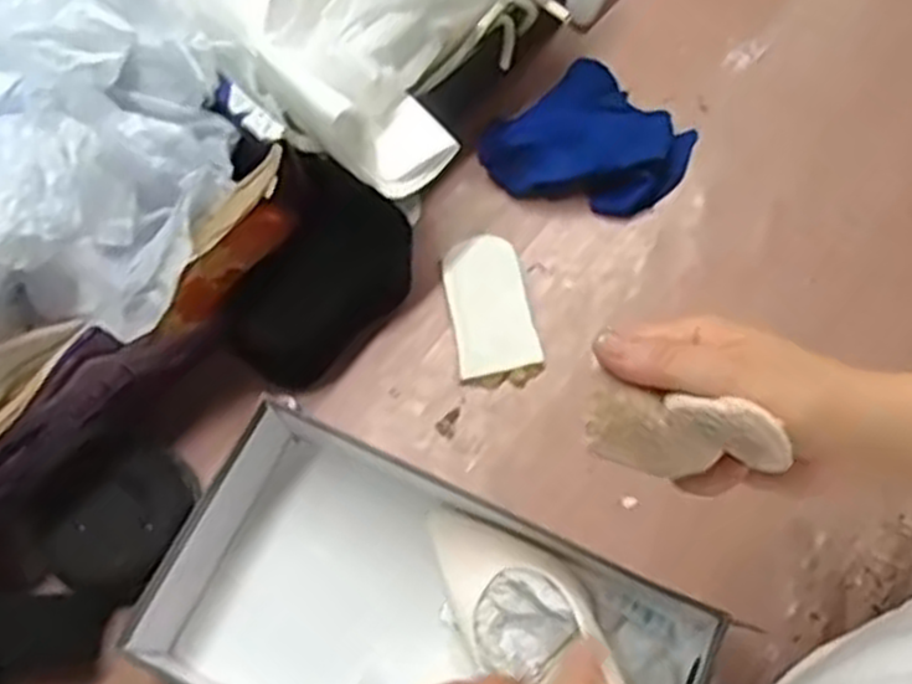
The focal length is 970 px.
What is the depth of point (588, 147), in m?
0.693
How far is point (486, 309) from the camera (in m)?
0.666
